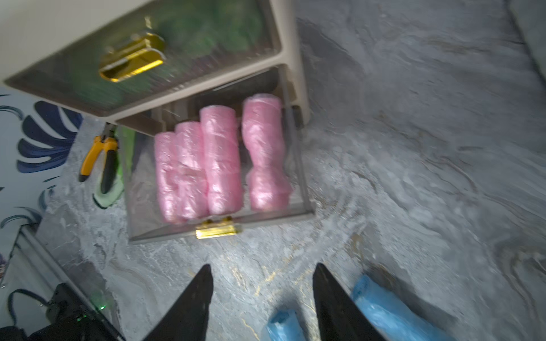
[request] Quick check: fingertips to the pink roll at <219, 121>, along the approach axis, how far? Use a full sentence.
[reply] To be level with the pink roll at <219, 121>, the gripper must still advance 13.0 centimetres.
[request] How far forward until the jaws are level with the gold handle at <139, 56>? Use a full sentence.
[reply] The axial distance from the jaws to the gold handle at <139, 56> is 6.9 centimetres.
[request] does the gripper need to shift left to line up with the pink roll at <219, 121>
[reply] Yes
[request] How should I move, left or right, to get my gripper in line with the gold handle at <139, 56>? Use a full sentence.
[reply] In the photo, the gold handle at <139, 56> is found to the left of the gripper.
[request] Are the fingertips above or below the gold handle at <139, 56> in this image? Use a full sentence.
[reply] In the image, the fingertips are below the gold handle at <139, 56>.
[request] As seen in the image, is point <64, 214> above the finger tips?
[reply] Yes.
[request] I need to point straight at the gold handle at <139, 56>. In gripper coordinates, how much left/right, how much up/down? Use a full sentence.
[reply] To line the gripper up with the gold handle at <139, 56> in its own frame, it should move 7.7 centimetres left and 9.2 centimetres up.
